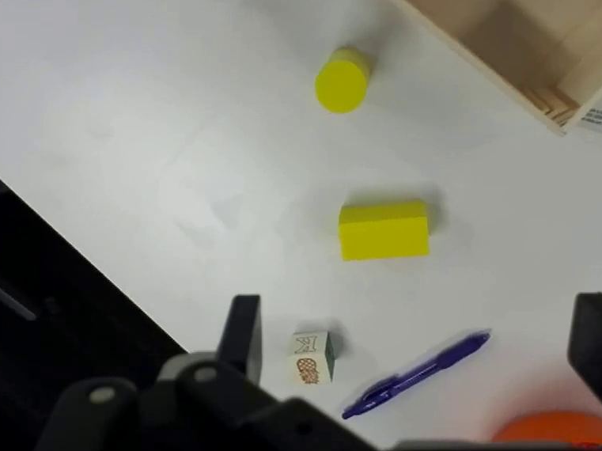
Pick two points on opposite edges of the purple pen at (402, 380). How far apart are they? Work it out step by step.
True span ≈ 13.9 cm
Opposite edges: (342, 413), (489, 334)
Span in pixels = √((489 - 342)² + (413 - 334)²) = 167 px
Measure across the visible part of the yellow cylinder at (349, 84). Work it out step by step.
True span ≈ 2.8 cm
Opposite edges: (323, 65), (364, 95)
Span in pixels = √((364 - 323)² + (95 - 65)²) = 51 px
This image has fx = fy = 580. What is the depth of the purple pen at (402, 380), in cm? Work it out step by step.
Depth = focal length · true span / span in pixels = 580 · 13.9 / 167 = 48.3 cm
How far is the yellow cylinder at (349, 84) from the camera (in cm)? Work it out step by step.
Depth = focal length · true span / span in pixels = 580 · 2.8 / 51 = 31.8 cm
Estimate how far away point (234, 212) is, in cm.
42.5
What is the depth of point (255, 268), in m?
0.44
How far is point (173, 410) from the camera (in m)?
0.11
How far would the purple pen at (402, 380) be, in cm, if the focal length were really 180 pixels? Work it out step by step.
Depth = focal length · true span / span in pixels = 180 · 13.9 / 167 = 15.0 cm
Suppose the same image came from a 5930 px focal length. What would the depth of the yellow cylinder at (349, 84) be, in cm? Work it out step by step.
Depth = focal length · true span / span in pixels = 5930 · 2.8 / 51 = 325.6 cm
